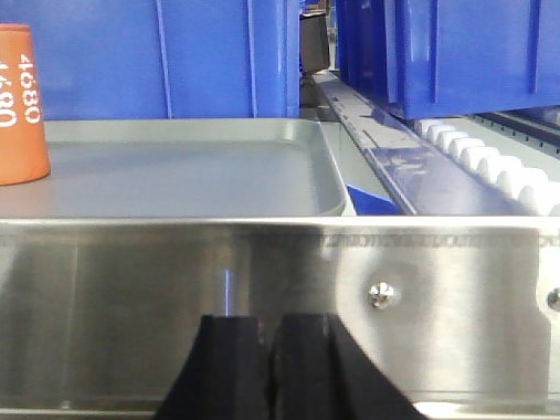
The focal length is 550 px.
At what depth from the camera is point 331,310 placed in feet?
0.624

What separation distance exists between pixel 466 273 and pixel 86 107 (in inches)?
13.25

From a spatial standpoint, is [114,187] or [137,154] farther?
[137,154]

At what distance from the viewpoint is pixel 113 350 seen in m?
0.194

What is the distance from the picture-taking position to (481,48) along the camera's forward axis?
54.3 centimetres

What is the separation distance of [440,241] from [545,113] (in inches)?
19.72

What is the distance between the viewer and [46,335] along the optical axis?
19.2cm

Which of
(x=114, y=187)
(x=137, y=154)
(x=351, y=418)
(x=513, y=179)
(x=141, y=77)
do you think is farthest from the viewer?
(x=141, y=77)

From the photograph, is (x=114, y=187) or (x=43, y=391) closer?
(x=43, y=391)

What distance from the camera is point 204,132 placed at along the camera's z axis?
0.409m

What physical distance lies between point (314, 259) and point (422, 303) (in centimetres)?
4.0

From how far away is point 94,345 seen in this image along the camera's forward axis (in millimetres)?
193

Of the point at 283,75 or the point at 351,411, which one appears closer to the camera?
the point at 351,411

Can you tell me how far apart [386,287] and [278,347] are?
9.6cm

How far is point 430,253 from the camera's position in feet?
0.596

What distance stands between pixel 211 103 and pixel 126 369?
26.9 centimetres

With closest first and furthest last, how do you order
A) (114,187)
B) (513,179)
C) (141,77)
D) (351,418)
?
(351,418)
(114,187)
(513,179)
(141,77)

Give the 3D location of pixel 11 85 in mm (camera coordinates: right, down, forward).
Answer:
(-137, -63, 275)

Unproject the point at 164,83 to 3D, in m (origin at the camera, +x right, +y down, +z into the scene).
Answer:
(-0.090, -0.098, 0.420)

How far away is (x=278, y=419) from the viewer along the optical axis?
0.269 feet

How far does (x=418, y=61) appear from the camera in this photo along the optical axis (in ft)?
1.779

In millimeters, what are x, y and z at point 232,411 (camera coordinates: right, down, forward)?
(-7, 29, 80)

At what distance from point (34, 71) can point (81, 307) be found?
0.532 feet
